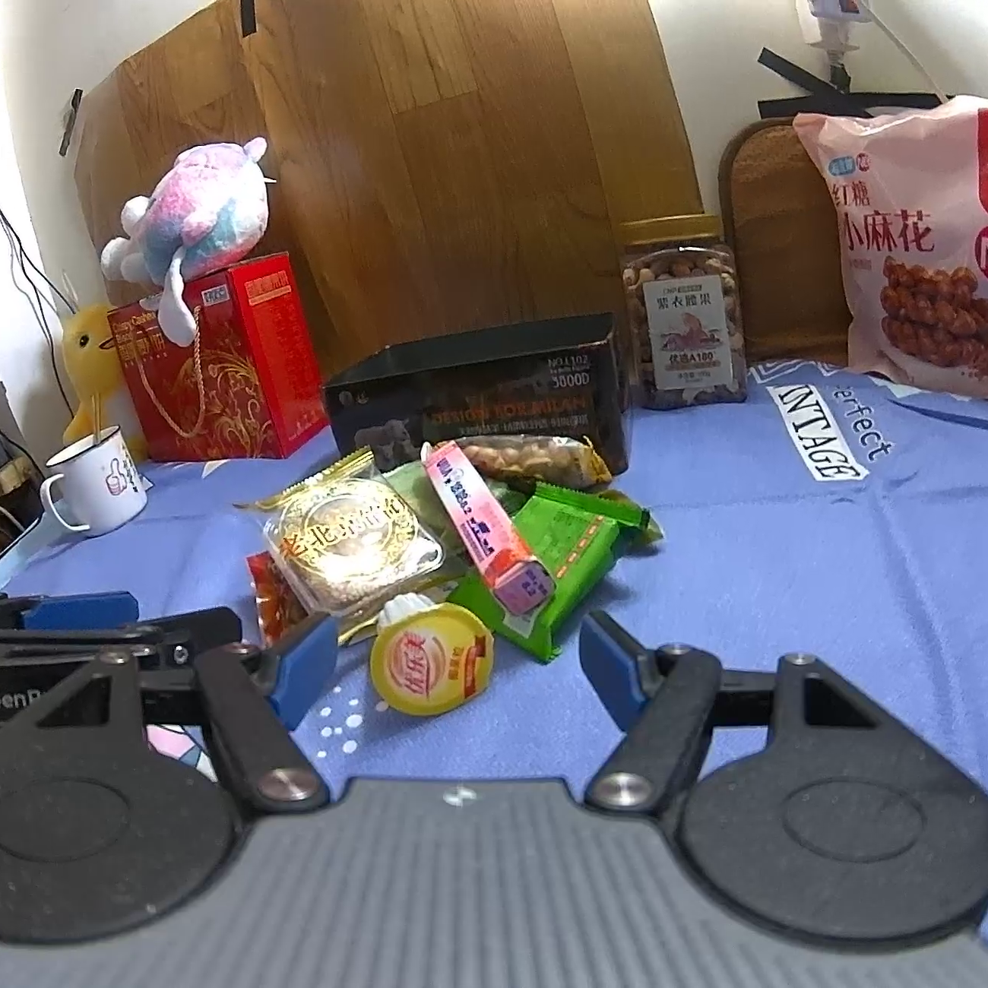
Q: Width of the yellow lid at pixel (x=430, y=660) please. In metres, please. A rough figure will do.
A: I'd say 0.05 metres.
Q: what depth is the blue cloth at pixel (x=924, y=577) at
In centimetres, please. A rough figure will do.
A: Somewhere near 18 centimetres.
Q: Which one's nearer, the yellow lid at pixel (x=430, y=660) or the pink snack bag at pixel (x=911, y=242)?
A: The yellow lid is closer to the camera.
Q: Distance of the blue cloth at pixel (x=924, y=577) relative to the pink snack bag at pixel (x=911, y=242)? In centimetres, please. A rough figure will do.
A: Roughly 27 centimetres in a straight line.
